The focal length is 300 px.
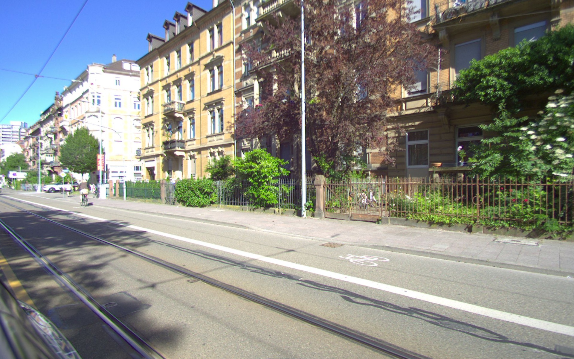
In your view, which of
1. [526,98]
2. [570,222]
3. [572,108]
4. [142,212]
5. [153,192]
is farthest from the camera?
[153,192]

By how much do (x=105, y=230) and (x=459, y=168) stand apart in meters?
13.0

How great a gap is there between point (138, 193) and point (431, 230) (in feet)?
70.5

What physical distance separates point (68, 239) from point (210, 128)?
19.5 metres

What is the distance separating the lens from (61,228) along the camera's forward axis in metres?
9.89

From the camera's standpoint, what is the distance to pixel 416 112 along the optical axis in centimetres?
1433

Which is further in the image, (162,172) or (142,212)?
(162,172)

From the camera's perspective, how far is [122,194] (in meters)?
24.9

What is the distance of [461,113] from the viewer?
1323 centimetres

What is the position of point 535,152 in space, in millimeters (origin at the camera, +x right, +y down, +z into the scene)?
(6696, -661, 7895)

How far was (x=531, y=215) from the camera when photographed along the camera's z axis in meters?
7.06

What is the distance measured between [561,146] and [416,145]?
24.4 ft

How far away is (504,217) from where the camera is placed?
7.47m

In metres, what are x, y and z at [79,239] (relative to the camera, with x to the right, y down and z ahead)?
(-5.38, 1.57, 7.92)

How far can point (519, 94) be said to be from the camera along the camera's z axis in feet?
35.2

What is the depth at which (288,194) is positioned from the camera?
13653 millimetres

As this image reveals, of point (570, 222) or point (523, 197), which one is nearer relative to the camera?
point (570, 222)

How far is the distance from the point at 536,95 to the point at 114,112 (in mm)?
54722

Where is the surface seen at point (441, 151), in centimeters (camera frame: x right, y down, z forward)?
(734, -121, 1376)

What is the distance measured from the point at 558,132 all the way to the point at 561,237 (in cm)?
329

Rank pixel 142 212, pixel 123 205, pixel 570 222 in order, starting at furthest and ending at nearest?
pixel 123 205
pixel 142 212
pixel 570 222

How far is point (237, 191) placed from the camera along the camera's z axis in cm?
1643

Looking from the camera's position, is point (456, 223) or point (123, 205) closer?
point (456, 223)
